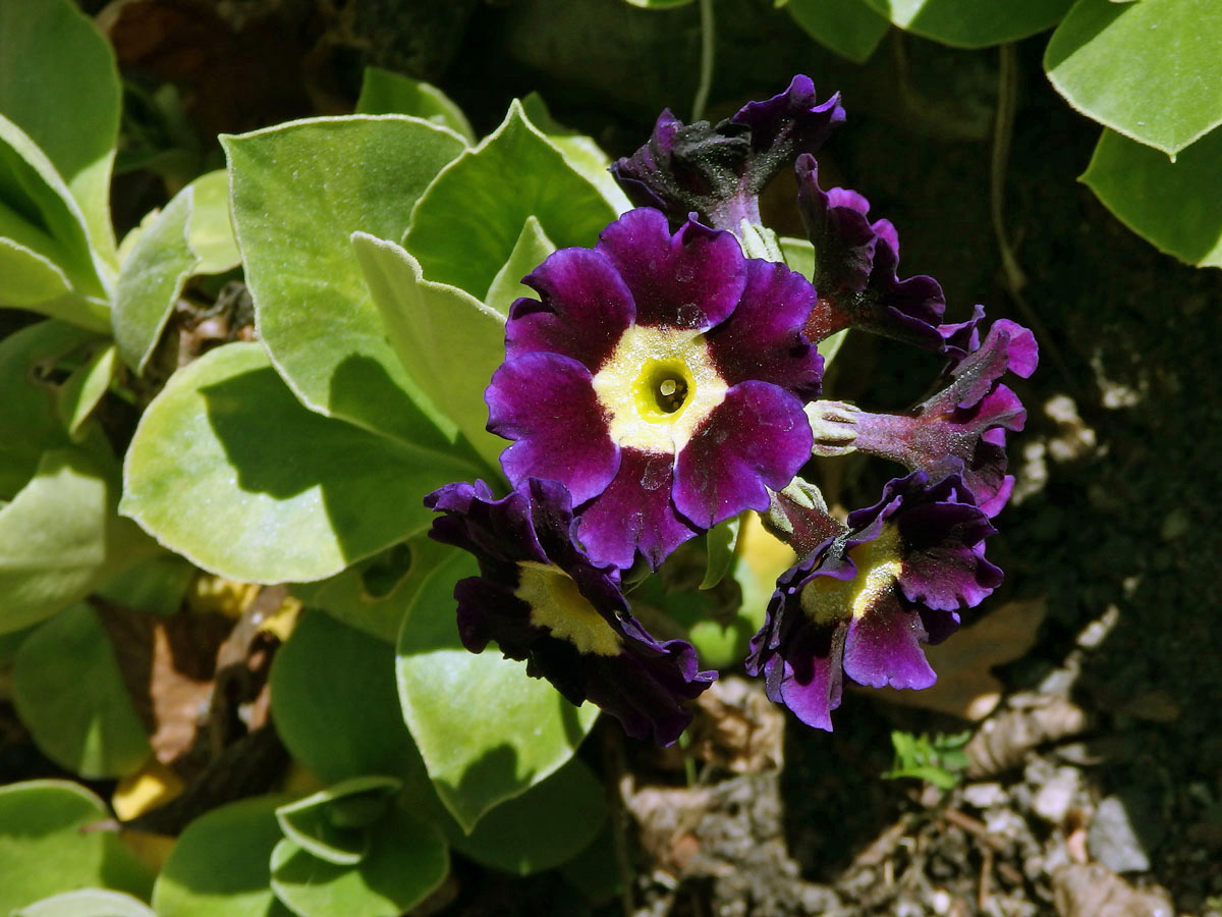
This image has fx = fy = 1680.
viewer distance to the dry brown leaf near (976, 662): 17 centimetres
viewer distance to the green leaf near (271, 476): 14 centimetres
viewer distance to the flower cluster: 12 centimetres
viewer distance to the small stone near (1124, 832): 16 centimetres
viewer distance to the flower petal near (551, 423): 12 centimetres
